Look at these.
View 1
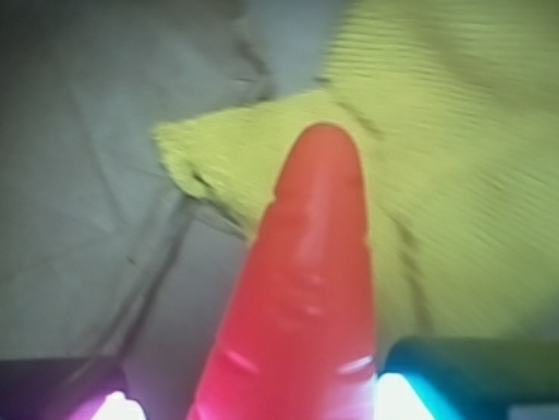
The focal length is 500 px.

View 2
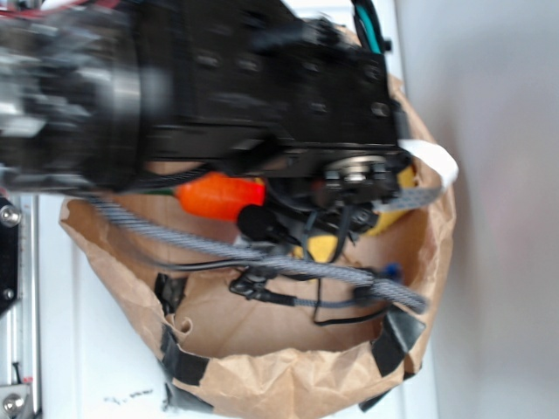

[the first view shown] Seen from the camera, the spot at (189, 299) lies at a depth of 14.2 centimetres.
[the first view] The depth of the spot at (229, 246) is 14.4 centimetres.
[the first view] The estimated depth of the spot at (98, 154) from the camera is 14.2 centimetres.
